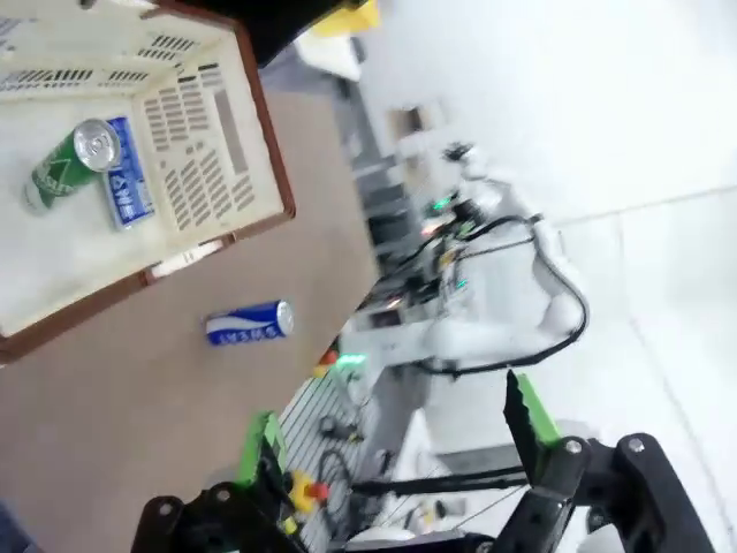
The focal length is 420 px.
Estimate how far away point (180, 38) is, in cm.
38.0
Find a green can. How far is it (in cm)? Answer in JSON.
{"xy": [68, 164], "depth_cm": 28.0}
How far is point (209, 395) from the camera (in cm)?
55.9
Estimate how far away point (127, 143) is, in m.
0.45
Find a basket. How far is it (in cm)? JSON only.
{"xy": [213, 138], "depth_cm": 47.4}
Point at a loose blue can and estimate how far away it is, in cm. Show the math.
Position in the image: (248, 323)
Opposite edges: (246, 306), (252, 341)
Apparent span = √((252 − 246)² + (341 − 306)²) = 36 px
Physical span ≈ 4.9 cm
Distance from the camera = focal length × physical span / apparent span = 420 × 4.9 / 36 = 57.2 cm
